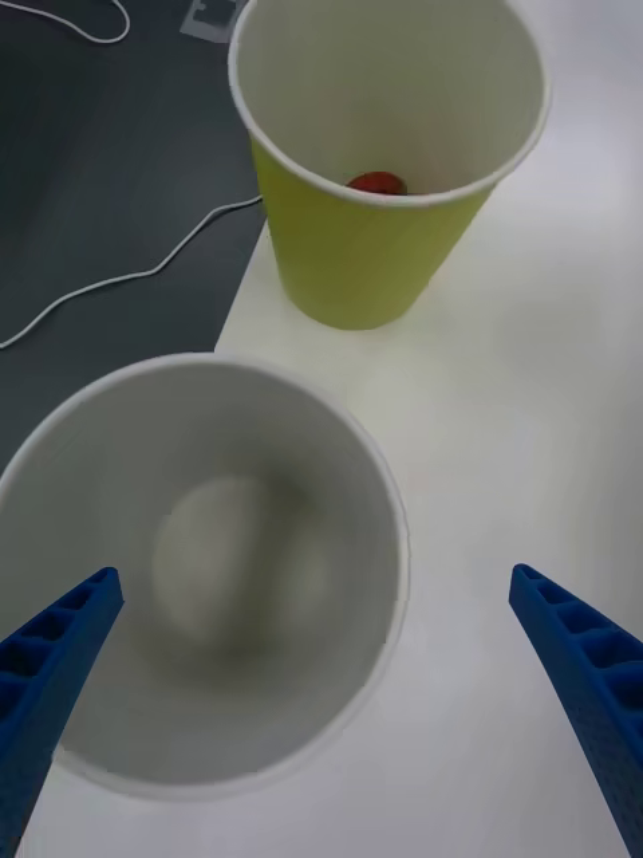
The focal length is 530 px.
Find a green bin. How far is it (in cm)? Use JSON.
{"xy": [356, 262], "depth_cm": 38.6}
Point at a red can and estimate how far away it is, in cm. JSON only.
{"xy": [375, 181], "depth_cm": 50.7}
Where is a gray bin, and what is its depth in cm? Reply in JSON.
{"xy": [389, 536], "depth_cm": 27.6}
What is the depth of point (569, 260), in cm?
58.2
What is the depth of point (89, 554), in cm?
36.2
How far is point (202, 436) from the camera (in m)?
0.390
